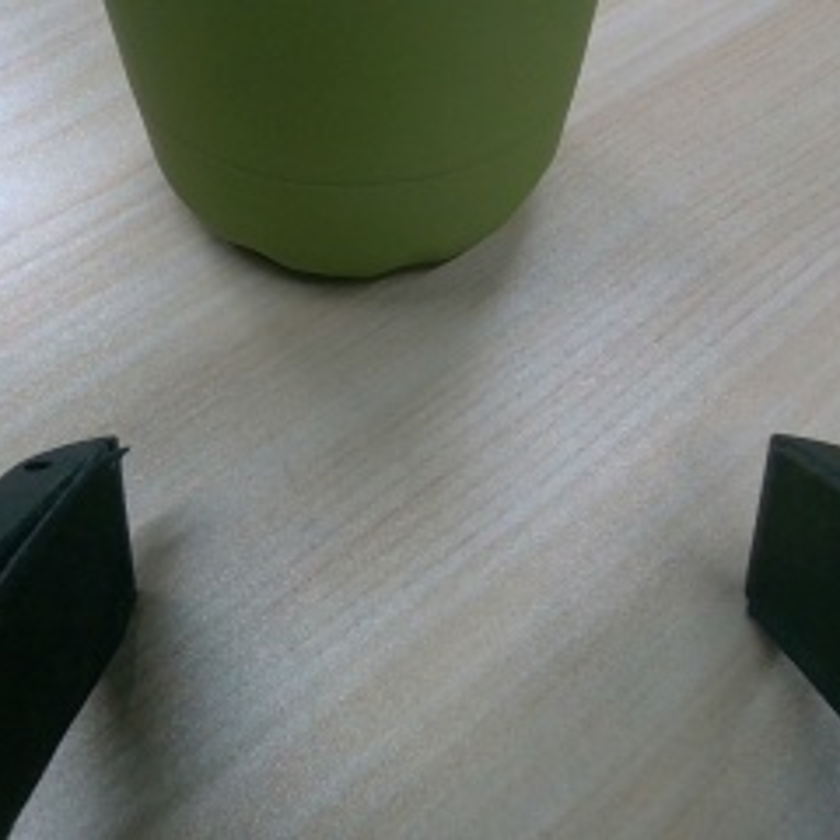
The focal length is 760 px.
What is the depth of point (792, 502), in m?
0.08
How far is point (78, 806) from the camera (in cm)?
9.0
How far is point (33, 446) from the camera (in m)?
0.11
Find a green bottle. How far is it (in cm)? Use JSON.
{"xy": [351, 117], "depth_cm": 9.4}
